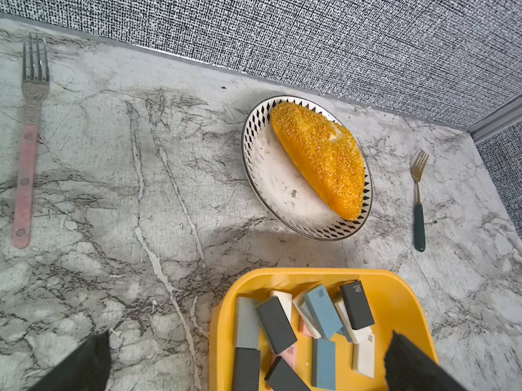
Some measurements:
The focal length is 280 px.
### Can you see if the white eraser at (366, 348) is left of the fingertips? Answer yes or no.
no

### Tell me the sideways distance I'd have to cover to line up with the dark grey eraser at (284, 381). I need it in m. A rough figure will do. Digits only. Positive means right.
+0.04

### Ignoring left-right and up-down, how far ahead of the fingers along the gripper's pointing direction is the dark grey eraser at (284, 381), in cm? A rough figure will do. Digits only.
10

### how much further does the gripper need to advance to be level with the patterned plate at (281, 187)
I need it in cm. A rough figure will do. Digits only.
27

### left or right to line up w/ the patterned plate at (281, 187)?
right

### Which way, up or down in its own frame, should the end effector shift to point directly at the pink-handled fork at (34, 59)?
up

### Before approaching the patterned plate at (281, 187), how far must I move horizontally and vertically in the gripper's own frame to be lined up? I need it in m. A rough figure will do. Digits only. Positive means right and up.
[+0.05, -0.08]

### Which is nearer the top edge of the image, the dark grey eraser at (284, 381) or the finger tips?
the finger tips

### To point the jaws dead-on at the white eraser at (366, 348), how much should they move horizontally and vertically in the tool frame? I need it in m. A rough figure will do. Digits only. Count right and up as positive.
[+0.14, -0.21]

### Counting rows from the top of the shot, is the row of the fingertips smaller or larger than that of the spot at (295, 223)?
larger

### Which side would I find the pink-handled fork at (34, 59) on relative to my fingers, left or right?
left

